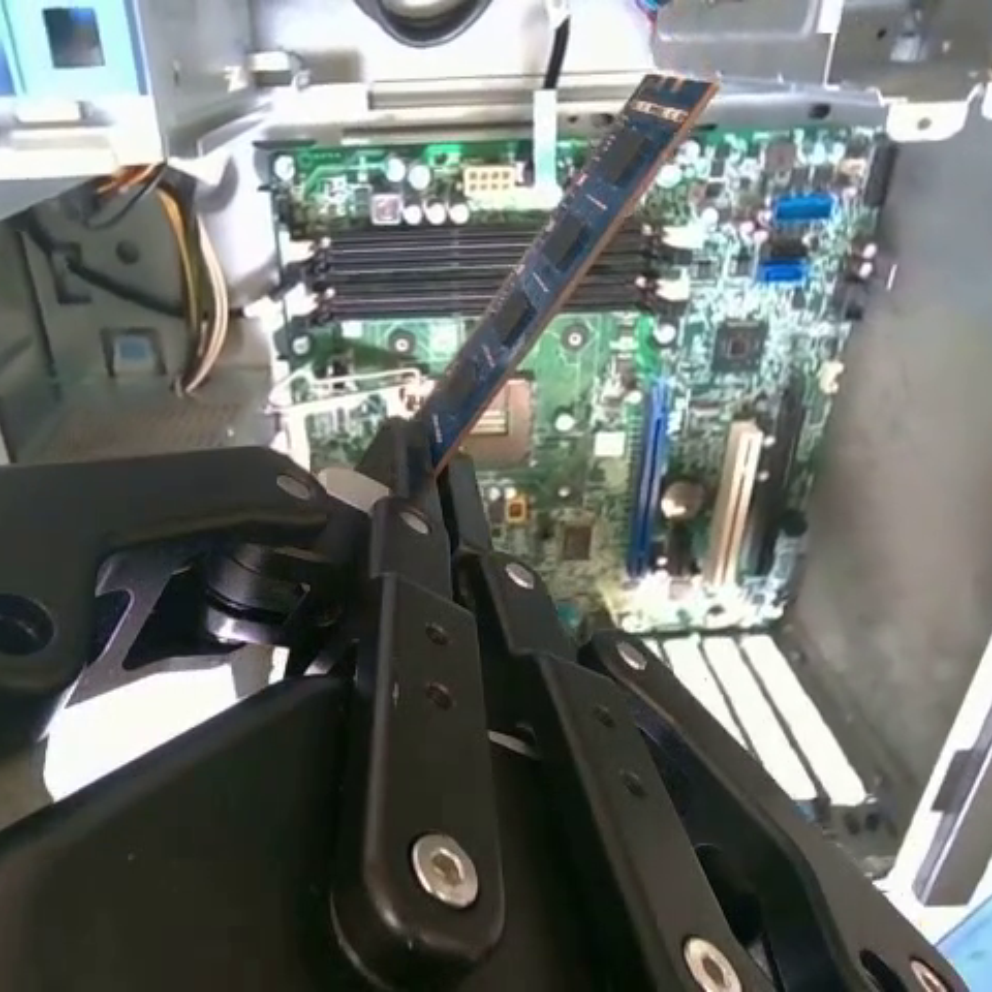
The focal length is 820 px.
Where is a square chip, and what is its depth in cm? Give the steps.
Location: (738, 339)
Endpoints: (736, 373), (743, 321)
Span in the image = √((743 − 736)² + (373 − 321)²) = 52 px
Actual span ≈ 2.2 cm
Distance = focal length × actual span ÷ span in the image = 820 × 2.2 ÷ 52 = 34.7 cm
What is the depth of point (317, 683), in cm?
8.7
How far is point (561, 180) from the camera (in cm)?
31.8
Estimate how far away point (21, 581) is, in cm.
7.3
